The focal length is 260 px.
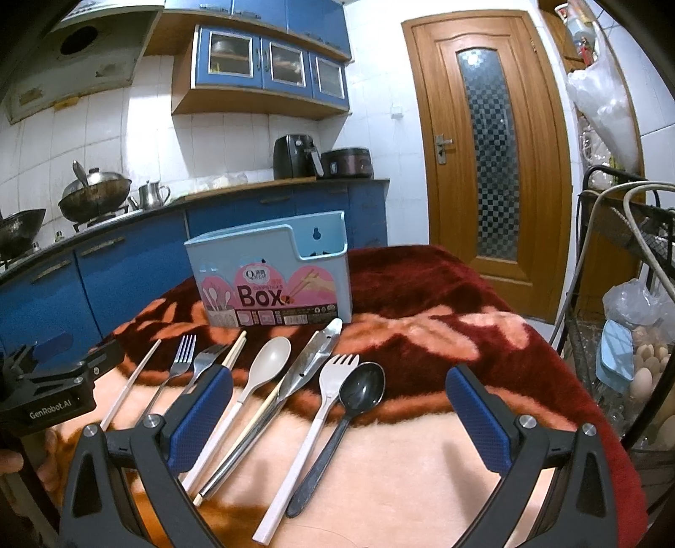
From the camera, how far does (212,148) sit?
3.608 ft

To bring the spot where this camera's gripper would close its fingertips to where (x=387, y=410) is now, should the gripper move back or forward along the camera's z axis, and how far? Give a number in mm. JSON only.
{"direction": "forward", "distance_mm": 25}

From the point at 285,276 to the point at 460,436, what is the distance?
0.698 feet

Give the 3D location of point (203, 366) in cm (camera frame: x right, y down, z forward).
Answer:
(-12.4, 6.8, 20.8)

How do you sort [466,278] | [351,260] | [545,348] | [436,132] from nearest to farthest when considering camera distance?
[545,348] < [466,278] < [351,260] < [436,132]

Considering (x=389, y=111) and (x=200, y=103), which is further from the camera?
(x=389, y=111)

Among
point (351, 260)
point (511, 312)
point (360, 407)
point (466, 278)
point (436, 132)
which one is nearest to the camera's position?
point (360, 407)

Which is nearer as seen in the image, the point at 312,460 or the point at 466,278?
the point at 312,460

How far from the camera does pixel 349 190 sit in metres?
1.272

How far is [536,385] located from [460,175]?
141.0 cm

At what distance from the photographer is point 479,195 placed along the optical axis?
1.206 metres

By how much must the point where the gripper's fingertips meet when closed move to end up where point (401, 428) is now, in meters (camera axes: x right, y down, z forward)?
(0.037, 0.046, 0.009)

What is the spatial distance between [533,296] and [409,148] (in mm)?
1134

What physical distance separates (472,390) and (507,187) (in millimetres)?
1447

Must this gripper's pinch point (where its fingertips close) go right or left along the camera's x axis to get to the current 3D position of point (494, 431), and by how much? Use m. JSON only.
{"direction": "right", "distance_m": 0.048}

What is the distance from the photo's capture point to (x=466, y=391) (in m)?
0.087

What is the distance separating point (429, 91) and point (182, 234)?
147.1 cm

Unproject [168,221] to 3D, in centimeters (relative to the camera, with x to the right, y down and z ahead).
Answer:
(-50.9, -21.3, 63.1)

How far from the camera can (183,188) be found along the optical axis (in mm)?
1041

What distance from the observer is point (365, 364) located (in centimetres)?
17.9

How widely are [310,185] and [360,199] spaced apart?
39.9cm

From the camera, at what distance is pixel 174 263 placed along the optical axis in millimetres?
676

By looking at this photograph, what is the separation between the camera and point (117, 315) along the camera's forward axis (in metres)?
0.543

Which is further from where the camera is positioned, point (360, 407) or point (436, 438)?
point (360, 407)

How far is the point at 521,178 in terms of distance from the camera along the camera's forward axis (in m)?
1.008

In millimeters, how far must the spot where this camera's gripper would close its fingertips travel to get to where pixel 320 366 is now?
82

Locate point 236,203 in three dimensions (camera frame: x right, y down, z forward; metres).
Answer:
(-0.352, -0.307, 0.807)
